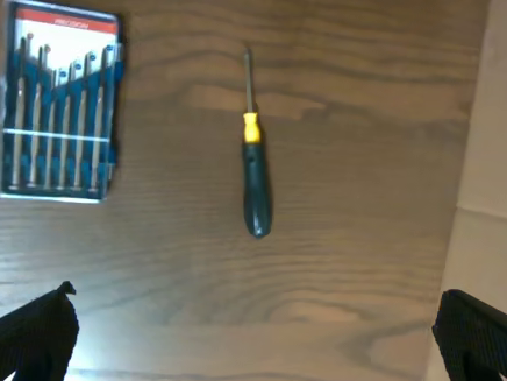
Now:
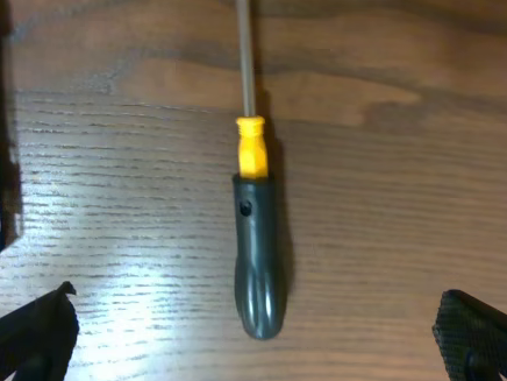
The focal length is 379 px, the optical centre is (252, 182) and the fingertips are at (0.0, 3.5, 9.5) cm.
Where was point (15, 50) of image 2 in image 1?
[129, 80]
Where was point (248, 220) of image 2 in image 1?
[251, 164]
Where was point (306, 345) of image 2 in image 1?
[280, 251]
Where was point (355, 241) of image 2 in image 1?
[303, 183]
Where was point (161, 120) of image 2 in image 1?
[202, 116]
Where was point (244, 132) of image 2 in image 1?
[247, 120]
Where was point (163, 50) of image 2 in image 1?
[205, 81]
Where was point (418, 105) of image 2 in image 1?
[326, 109]
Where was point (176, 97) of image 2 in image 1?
[210, 104]
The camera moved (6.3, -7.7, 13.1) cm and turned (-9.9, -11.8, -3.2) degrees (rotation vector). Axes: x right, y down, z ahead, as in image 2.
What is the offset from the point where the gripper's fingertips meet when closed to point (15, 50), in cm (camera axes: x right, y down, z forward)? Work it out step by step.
In image 1: (129, 80)
Lens distortion: small
Without the rotation = (129, 80) rotated by (9.9, 11.8, 3.2) degrees = (214, 7)
Disparity in x = 214 - 15 = 199 px
Pixels from centre = 214 - 252 = -38 px
Depth = (focal length * move right - pixels from centre * move ahead) / disparity = (379 * 6.3 - (-38) * 13.1) / 199 = (2387.7 - (-497.8)) / 199 = 2885.5 / 199 = 14.5 cm
Right of the camera = (x - centre x) * depth / focal length = (15 - 252) * 14.5 / 379 = -9.1 cm
Down from the camera = (y - centre y) * depth / focal length = (50 - 182) * 14.5 / 379 = -5.1 cm
From the fingertips = (right, down, depth) - fingertips = (-9.1, -5.1, 14.5) - (0.0, 3.5, 9.5) = (-9.1, -8.6, 5.0) cm
Is that point where the fingertips would close? no
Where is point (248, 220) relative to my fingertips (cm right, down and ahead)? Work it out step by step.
In image 1: (251, 164)
Lens distortion: small
Without the rotation = (251, 164) rotated by (9.9, 11.8, 3.2) degrees = (334, 98)
Disparity in y = 98 - 220 = -122 px
Pixels from centre = 98 - 182 = -84 px
Depth = (focal length * move down - pixels from centre * move ahead) / disparity = (379 * (-7.7) - (-84) * 13.1) / (-122) = (-2918.3 - (-1100.4)) / (-122) = -1817.9 / (-122) = 14.9 cm
Right of the camera = (x - centre x) * depth / focal length = (248 - 252) * 14.9 / 379 = -0.2 cm
Down from the camera = (y - centre y) * depth / focal length = (220 - 182) * 14.9 / 379 = 1.5 cm
From the fingertips = (right, down, depth) - fingertips = (-0.2, 1.5, 14.9) - (0.0, 3.5, 9.5) = (-0.2, -2.0, 5.4) cm
Is that point where the fingertips would close? no
